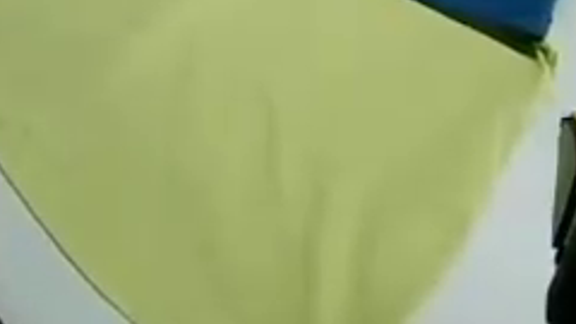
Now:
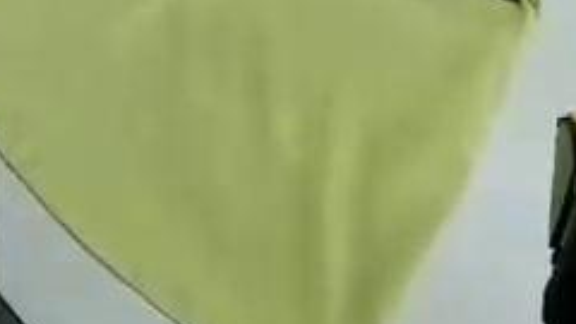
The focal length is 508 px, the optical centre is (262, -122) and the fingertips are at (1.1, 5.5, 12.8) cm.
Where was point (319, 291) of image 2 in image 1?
out of view
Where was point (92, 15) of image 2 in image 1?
[100, 30]
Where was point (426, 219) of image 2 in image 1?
[422, 273]
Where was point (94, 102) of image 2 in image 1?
[97, 122]
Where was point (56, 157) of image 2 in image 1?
[55, 176]
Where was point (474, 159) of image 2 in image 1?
[475, 214]
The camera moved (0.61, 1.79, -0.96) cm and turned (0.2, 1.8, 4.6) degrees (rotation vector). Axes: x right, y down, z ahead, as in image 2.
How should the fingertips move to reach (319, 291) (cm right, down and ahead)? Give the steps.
Same point in image 1: out of view, so can't triangulate
Depth by eye ≈ 15.5 cm
Right of the camera ≈ 2.3 cm
Down from the camera ≈ 16.8 cm
Offset = (right, down, depth) − fingertips = (2.3, 16.8, 15.5) − (1.1, 5.5, 12.8) = (1.2, 11.3, 2.7) cm
Would the fingertips close on that exact spot? no
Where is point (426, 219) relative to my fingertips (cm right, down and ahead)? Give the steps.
Same point in image 1: (422, 273)
Lens distortion: too large to triangulate
Depth by eye ≈ 17.4 cm
Right of the camera ≈ 7.0 cm
Down from the camera ≈ 14.7 cm
Offset = (right, down, depth) − fingertips = (7.0, 14.7, 17.4) − (1.1, 5.5, 12.8) = (5.9, 9.2, 4.6) cm
Would the fingertips close on that exact spot? no
